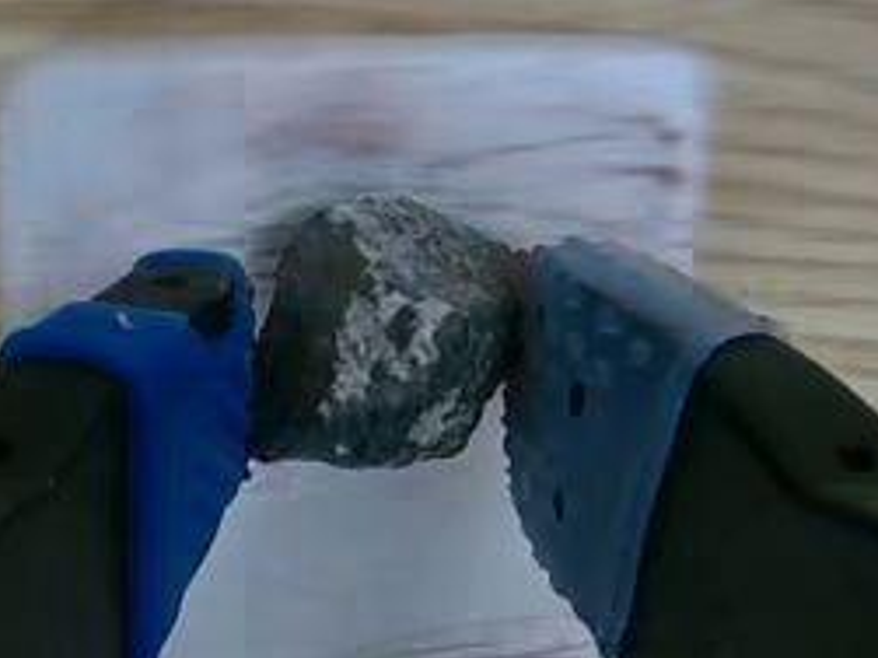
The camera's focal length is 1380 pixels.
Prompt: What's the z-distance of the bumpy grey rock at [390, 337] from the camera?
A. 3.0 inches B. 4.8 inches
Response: B.

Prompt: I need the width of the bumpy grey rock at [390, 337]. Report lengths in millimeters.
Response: 23 millimeters.

